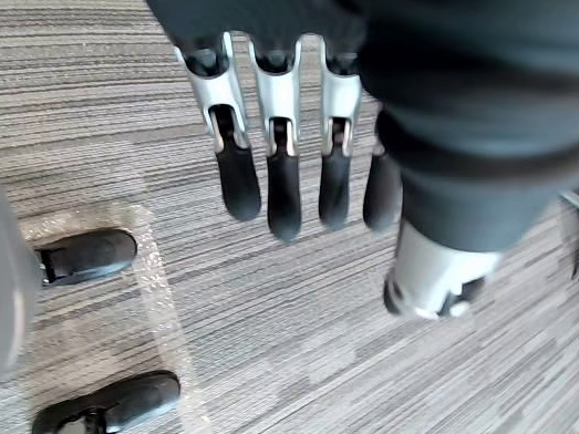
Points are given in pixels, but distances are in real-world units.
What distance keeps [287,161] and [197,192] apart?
1.510 ft

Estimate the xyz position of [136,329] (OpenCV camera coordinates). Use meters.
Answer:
(-0.225, 0.167, 0.523)

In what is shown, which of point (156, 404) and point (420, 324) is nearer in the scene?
point (156, 404)

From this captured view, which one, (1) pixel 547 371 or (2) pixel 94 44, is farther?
(1) pixel 547 371

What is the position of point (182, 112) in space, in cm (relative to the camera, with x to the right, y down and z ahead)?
(-17.4, -17.3, 56.3)

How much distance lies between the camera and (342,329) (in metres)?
0.66

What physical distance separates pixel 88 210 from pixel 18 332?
0.30 m

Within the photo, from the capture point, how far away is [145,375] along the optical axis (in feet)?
1.72

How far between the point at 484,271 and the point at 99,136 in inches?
22.11

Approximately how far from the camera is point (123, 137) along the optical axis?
52.8cm

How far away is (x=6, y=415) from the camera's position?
459 millimetres

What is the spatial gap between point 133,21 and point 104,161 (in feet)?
0.75

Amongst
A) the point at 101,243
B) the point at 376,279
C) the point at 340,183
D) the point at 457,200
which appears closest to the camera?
the point at 457,200

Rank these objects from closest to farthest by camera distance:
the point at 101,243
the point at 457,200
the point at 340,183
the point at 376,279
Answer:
the point at 457,200 < the point at 340,183 < the point at 101,243 < the point at 376,279

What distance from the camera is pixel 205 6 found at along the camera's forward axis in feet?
0.22

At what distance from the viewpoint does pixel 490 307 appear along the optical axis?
847 mm

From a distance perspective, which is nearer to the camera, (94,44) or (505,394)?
(94,44)

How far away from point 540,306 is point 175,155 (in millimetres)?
1075

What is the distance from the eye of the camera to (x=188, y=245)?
55.6cm

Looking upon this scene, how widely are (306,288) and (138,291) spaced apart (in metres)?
0.28

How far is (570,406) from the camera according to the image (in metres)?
0.96

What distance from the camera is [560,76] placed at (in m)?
0.04

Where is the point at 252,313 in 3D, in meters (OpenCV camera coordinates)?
(-0.061, 0.168, 0.591)
